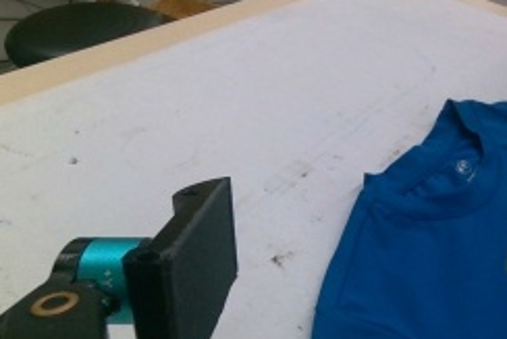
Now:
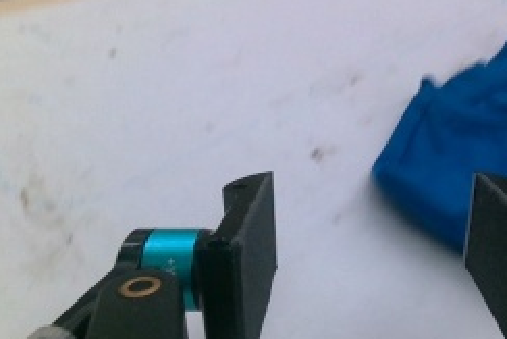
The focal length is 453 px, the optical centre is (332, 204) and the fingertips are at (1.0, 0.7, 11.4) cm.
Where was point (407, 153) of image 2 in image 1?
[356, 252]
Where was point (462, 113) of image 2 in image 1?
[401, 204]
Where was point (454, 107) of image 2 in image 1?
[394, 197]
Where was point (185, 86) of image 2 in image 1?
[148, 194]
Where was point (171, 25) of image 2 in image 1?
[127, 122]
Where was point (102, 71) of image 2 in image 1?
[66, 184]
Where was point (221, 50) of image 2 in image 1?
[178, 149]
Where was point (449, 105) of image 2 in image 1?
[390, 195]
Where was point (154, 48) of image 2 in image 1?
[114, 152]
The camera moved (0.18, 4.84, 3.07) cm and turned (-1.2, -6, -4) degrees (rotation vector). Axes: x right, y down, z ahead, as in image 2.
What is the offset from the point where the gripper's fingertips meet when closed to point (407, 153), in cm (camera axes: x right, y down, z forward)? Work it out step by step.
Match in image 1: (356, 252)
Lens distortion: small
Corrected for the turn = (356, 252) rotated by (1.2, 6, 4) degrees = (401, 246)
Disparity in y = 246 - 153 = 93 px
Pixels from centre = 246 - 204 = 42 px
Depth = (focal length × move down - pixels from centre × move ahead) / disparity = (453 × 4.84 - 42 × 3.07) / 93 = (2192.52 - 128.94) / 93 = 2063.58 / 93 = 22.2 cm
Right of the camera = (x - centre x) × depth / focal length = (407 - 332) × 22.2 / 453 = 3.7 cm
Down from the camera = (y - centre y) × depth / focal length = (153 - 204) × 22.2 / 453 = -2.5 cm
Offset = (right, down, depth) - fingertips = (3.7, -2.5, 22.2) - (1.0, 0.7, 11.4) = (2.7, -3.2, 10.8) cm
Between the fingers? no
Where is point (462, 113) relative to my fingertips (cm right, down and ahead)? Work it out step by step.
Match in image 1: (401, 204)
Lens distortion: small
Corrected for the turn = (401, 204) rotated by (1.2, 6, 4) degrees = (451, 201)
Disparity in y = 201 - 113 = 88 px
Pixels from centre = 201 - 204 = -3 px
Depth = (focal length × move down - pixels from centre × move ahead) / disparity = (453 × 4.84 - (-3) × 3.07) / 88 = (2192.52 - (-9.21)) / 88 = 2201.73 / 88 = 25.0 cm
Right of the camera = (x - centre x) × depth / focal length = (462 - 332) × 25.0 / 453 = 7.2 cm
Down from the camera = (y - centre y) × depth / focal length = (113 - 204) × 25.0 / 453 = -5.0 cm
Offset = (right, down, depth) - fingertips = (7.2, -5.0, 25.0) - (1.0, 0.7, 11.4) = (6.2, -5.7, 13.6) cm
Between the fingers? no
